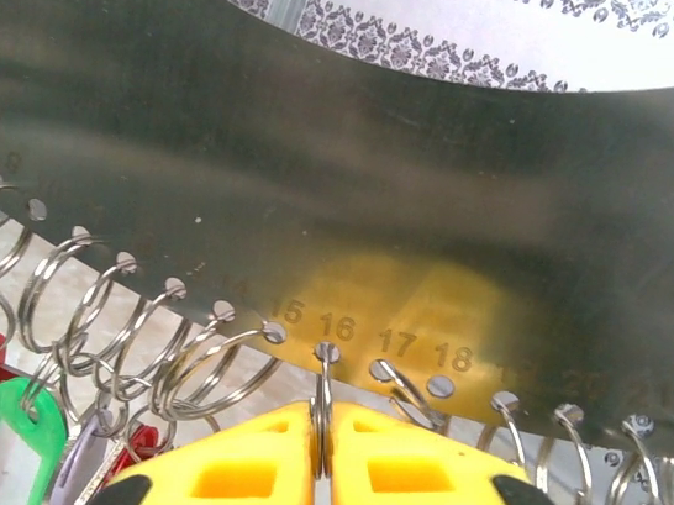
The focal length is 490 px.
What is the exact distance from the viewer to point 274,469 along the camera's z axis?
0.225ft

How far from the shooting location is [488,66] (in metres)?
0.585

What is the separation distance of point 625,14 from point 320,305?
22.56 inches

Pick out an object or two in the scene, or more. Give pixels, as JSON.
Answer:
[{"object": "keyring", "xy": [322, 406]}, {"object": "green tag", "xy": [12, 458]}]

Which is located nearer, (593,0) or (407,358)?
(407,358)

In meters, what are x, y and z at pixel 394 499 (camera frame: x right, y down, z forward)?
(0.007, 0.030, 0.060)

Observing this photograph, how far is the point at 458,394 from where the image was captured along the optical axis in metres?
0.082

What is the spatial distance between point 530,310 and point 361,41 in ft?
2.241

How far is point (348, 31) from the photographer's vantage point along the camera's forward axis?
0.695 meters

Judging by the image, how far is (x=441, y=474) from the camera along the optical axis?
0.069 m

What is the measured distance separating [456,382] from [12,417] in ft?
0.289

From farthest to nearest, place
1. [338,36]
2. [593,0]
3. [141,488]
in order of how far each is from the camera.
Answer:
[338,36], [593,0], [141,488]

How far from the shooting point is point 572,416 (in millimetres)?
79

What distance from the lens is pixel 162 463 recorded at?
0.220ft

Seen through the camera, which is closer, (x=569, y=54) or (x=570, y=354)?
(x=570, y=354)

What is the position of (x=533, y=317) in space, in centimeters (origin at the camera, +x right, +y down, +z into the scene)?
(3.0, 1.0, 7.5)

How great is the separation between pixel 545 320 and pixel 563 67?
1.823 ft

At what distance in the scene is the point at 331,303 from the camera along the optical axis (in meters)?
0.081
